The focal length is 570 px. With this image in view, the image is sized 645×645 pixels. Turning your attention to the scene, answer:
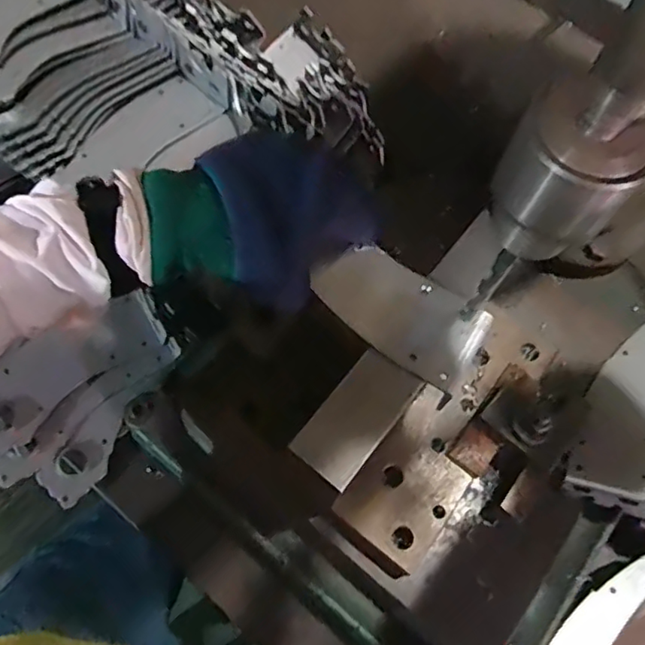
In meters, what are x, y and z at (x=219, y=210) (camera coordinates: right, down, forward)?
(-0.060, -0.066, 0.332)

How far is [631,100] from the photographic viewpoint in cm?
18.7

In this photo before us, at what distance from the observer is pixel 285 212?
1.127 ft

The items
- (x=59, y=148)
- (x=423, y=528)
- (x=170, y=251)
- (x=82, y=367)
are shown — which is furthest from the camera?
(x=82, y=367)

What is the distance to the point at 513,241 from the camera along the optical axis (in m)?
0.263

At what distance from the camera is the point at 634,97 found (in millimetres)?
185

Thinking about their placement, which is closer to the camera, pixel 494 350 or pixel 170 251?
pixel 170 251

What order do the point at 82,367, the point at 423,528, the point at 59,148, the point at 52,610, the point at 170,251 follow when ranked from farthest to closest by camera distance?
the point at 52,610, the point at 82,367, the point at 59,148, the point at 423,528, the point at 170,251

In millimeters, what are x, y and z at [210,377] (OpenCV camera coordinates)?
(-93, 45, 471)

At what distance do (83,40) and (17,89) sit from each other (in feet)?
0.275

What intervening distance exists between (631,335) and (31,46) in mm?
546

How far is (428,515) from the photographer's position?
1.320 feet

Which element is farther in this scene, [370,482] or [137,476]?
[137,476]

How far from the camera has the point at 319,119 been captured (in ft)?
1.795

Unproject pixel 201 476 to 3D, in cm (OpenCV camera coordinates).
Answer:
(-10.5, 13.3, 49.2)

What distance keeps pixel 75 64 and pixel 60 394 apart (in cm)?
27.2

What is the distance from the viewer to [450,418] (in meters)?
0.434

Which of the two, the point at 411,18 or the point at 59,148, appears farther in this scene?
the point at 411,18

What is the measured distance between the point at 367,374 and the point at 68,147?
11.89 inches

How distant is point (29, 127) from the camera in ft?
1.391

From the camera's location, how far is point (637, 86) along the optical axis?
7.10 inches

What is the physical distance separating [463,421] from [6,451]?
361mm

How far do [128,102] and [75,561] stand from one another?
1.538 feet
